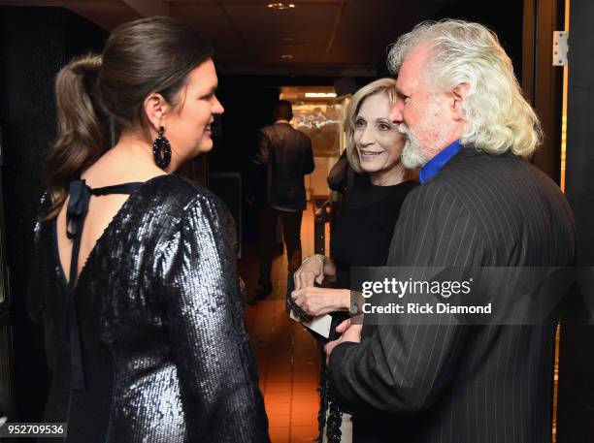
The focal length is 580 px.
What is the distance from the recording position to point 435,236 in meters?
1.09

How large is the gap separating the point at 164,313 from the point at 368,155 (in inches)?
44.9

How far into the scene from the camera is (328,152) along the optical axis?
1259cm

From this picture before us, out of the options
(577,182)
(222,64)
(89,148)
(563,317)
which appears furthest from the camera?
(222,64)

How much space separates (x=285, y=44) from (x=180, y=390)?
226 inches

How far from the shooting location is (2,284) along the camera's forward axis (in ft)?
8.45

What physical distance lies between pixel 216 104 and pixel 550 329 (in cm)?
87

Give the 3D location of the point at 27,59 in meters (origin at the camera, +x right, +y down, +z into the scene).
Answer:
(-1.29, -0.78, 2.81)

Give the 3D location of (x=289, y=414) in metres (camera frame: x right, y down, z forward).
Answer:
(-0.04, 1.18, 3.56)

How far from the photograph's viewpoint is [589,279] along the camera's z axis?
5.24 ft

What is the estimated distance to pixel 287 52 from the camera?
7.06m

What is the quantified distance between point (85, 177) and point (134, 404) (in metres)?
0.43

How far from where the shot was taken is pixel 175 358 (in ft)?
3.47

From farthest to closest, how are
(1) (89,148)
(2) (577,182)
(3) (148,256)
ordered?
(2) (577,182)
(1) (89,148)
(3) (148,256)

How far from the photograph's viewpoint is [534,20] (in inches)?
85.2

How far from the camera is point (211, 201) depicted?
1.06m

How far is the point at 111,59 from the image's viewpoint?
1099mm

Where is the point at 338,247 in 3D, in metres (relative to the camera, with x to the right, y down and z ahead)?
(0.14, 0.09, 1.99)

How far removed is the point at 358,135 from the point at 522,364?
42.1 inches

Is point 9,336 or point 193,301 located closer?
point 193,301

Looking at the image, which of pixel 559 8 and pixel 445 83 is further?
pixel 559 8

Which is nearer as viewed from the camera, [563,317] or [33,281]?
[33,281]

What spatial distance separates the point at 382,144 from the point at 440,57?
723mm
